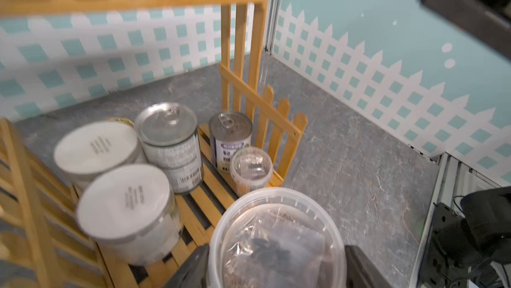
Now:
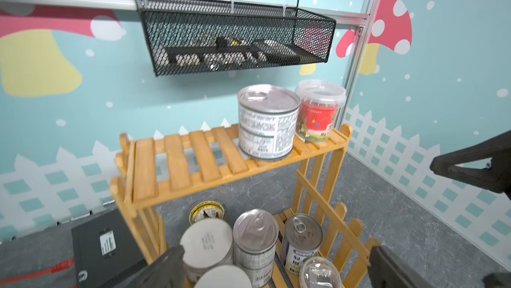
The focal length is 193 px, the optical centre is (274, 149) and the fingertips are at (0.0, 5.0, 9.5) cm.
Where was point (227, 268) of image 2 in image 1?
[132, 168]
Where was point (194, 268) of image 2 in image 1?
[82, 175]
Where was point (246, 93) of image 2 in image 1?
out of view
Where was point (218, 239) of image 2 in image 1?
[116, 141]
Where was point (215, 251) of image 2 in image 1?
[113, 153]
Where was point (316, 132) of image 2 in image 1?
out of view
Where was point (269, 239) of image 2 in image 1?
[185, 129]
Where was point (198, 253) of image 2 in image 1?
[85, 158]
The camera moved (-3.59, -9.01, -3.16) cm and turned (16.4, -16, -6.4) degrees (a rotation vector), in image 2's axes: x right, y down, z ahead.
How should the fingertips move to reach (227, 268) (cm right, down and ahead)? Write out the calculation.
Same point in image 1: (132, 168)
Lens distortion: small, but non-square pixels can throw off triangulation
Estimated depth ≈ 28.4 cm
Right of the camera ≈ -6.9 cm
Down from the camera ≈ 16.4 cm
From the fingertips = (right, down, depth) − fingertips = (-6.9, 16.4, 28.4) − (0.0, 5.0, 9.5) = (-6.9, 11.4, 18.9) cm
Between the fingers? no
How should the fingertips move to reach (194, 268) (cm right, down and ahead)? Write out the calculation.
Same point in image 1: (82, 175)
Lens distortion: small, but non-square pixels can throw off triangulation
Estimated depth ≈ 28.4 cm
Right of the camera ≈ -11.8 cm
Down from the camera ≈ 16.4 cm
From the fingertips = (right, down, depth) − fingertips = (-11.8, 16.4, 28.4) − (0.0, 5.0, 9.5) = (-11.8, 11.4, 18.9) cm
Between the fingers? no
